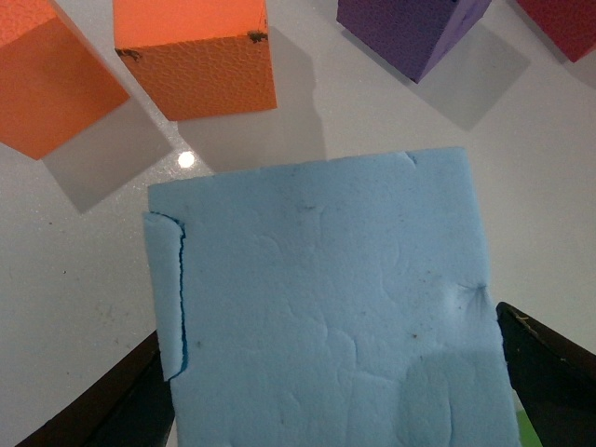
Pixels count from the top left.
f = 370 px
the blue block at pixel (326, 309) side-to-side offset:
0.4cm to the left.
